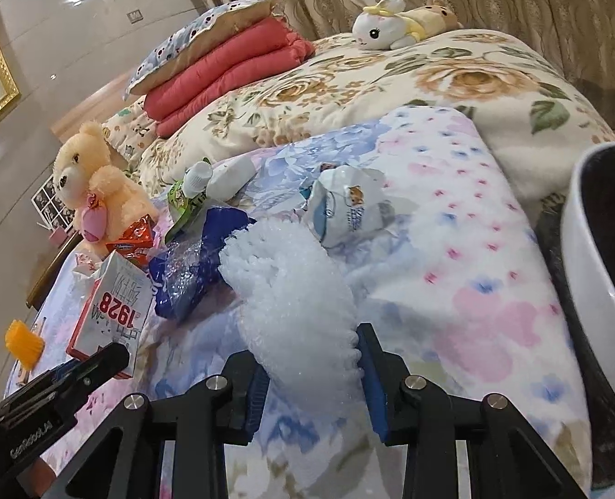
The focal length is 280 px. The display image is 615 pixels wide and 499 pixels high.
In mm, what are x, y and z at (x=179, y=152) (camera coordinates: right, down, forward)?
(-351, -267, 685)

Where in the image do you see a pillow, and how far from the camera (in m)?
(224, 66), 0.708 m

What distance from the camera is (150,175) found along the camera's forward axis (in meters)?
0.809

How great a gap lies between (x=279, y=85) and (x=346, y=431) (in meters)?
0.622

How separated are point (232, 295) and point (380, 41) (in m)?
0.683

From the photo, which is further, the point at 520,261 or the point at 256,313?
the point at 520,261

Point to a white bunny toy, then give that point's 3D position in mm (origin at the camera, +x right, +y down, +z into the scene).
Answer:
(384, 24), at (183, -549, 507)

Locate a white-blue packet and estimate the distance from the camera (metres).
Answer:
(348, 208), 0.170 metres

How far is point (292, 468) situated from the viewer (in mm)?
102

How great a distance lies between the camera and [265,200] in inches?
11.00

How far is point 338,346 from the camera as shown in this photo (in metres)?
0.092

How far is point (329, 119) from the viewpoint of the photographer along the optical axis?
0.410 meters

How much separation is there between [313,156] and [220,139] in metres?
0.342

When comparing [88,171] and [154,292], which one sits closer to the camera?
[154,292]

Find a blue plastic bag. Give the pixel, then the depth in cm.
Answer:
(196, 263), 19.0 cm

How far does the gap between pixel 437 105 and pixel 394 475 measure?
37.7cm

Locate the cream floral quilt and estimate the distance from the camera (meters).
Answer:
[398, 93], 0.345 meters

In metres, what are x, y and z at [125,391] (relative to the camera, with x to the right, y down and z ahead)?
(-0.150, 0.114, 0.174)

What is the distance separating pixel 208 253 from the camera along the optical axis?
0.640 ft

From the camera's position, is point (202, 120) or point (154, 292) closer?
point (154, 292)

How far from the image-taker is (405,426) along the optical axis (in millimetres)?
61

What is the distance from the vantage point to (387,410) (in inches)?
2.61

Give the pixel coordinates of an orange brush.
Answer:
(24, 341)
